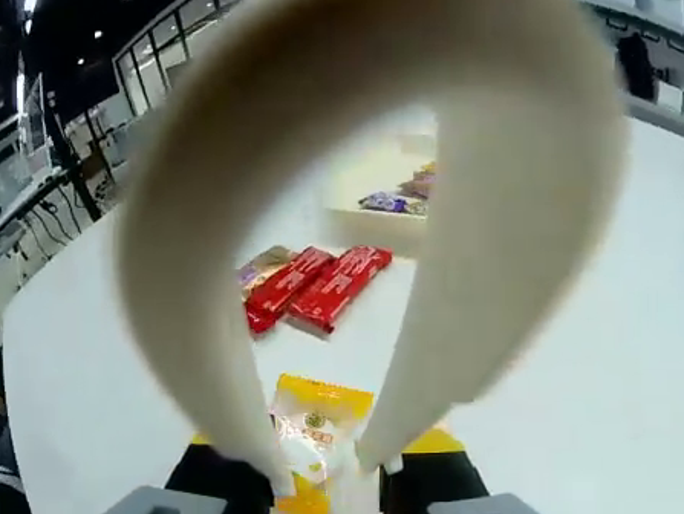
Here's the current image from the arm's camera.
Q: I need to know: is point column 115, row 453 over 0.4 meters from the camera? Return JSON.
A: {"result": false}
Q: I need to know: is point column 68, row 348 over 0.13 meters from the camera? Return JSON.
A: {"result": true}
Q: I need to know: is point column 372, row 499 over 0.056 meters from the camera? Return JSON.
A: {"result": true}
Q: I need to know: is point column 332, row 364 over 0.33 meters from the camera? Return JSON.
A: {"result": false}
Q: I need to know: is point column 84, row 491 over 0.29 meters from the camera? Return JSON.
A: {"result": false}
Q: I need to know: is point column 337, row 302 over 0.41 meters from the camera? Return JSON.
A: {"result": false}
